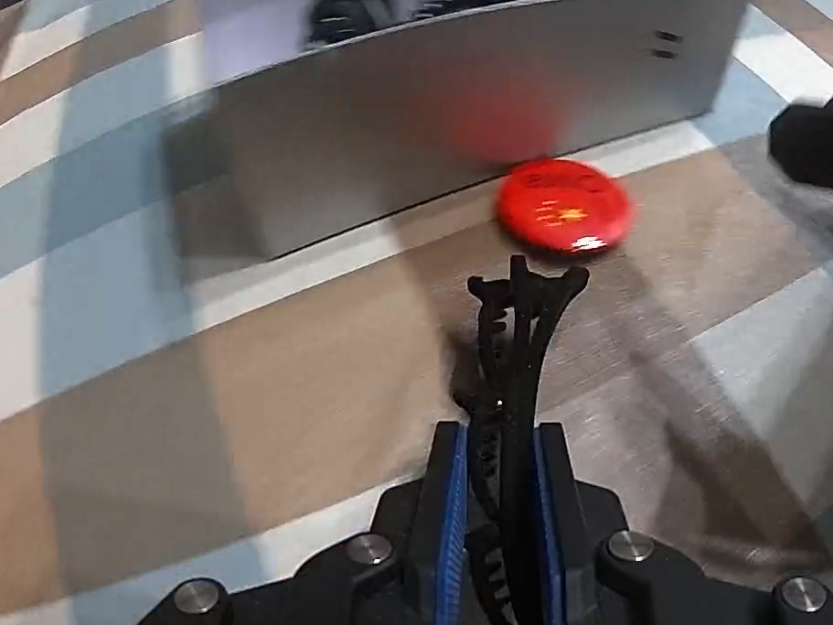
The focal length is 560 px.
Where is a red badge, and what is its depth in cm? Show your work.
Pixel: (566, 208)
Edge pixels: (499, 190), (631, 223)
Apparent size = sqrt((631 - 499)**2 + (223 - 190)**2) = 136 px
Physical size ~ 4.2 cm
Depth = focal length * physical size / apparent size = 560 * 4.2 / 136 = 17.3 cm
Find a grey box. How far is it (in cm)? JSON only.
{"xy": [337, 137], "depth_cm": 13.9}
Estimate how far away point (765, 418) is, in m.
0.141
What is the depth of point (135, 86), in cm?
21.3
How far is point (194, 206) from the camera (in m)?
0.173
